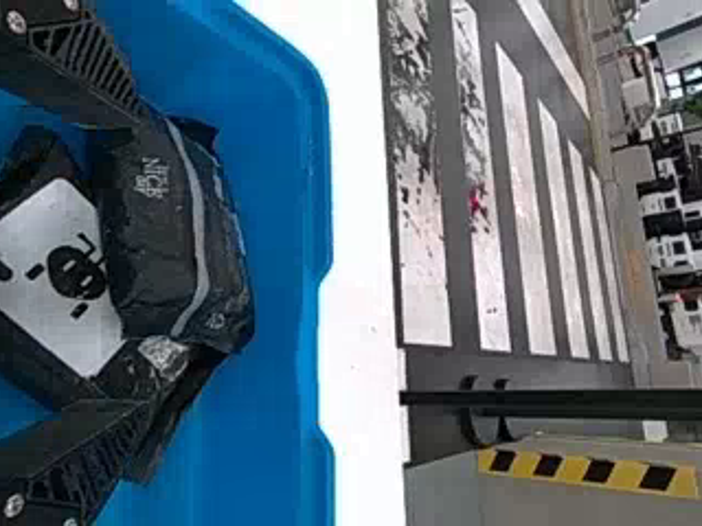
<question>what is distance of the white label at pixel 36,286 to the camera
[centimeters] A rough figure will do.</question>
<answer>17 cm</answer>
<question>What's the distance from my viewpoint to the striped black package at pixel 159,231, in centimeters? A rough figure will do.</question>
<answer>20 cm</answer>
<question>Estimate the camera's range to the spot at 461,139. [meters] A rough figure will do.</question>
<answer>2.67 m</answer>
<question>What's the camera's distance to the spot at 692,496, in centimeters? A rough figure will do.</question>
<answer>175 cm</answer>
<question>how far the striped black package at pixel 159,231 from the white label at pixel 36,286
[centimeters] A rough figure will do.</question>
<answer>5 cm</answer>
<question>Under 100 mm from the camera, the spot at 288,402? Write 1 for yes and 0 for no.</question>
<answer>0</answer>
